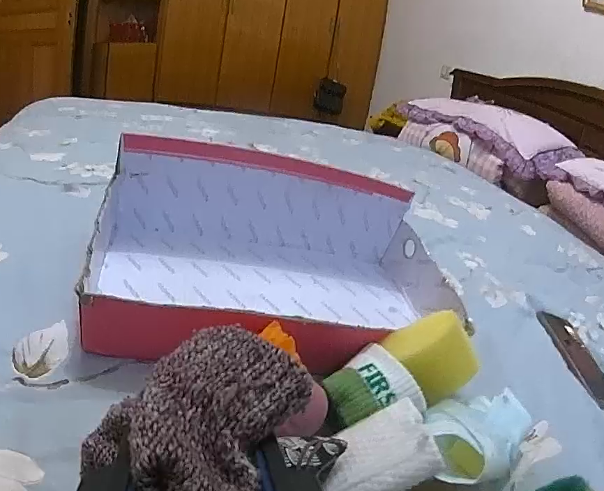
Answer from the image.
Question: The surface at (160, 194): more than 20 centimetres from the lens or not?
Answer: Yes

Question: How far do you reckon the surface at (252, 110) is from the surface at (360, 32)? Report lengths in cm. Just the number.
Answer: 107.3

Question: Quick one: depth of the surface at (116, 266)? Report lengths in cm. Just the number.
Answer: 31.2

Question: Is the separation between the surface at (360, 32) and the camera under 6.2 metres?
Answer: Yes

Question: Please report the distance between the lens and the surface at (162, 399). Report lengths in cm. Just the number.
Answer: 9.6

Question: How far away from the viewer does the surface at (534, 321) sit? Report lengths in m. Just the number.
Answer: 0.483

